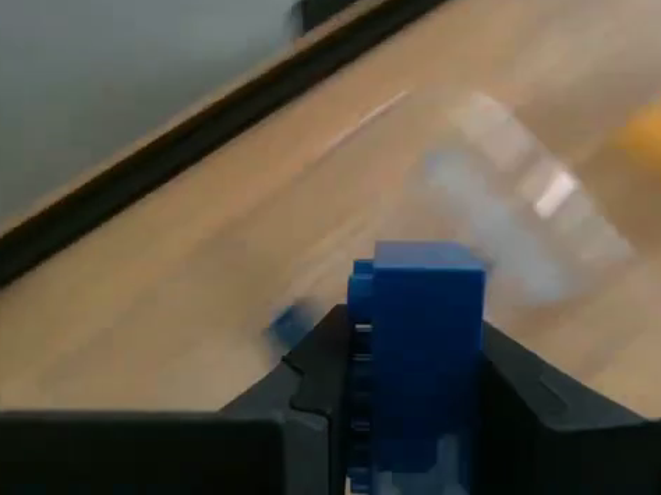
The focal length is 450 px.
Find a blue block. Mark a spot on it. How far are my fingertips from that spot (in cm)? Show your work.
Where the fingertips would meet: at (404, 327), depth ≈ 11.0 cm
Blue block: at (416, 287), depth ≈ 7.4 cm
Ahead = object depth − fingertip depth = 7.4 − 11.0 = -3.6 cm
Right of the fingertips ≈ -0.1 cm
Down from the fingertips ≈ -1.3 cm
Total distance = √(ahead² + right² + down²) = √((-3.6)² + (-0.1)² + (-1.3)²) = 3.8 cm
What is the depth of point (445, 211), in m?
0.325
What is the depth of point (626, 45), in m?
0.353
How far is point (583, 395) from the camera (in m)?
0.064
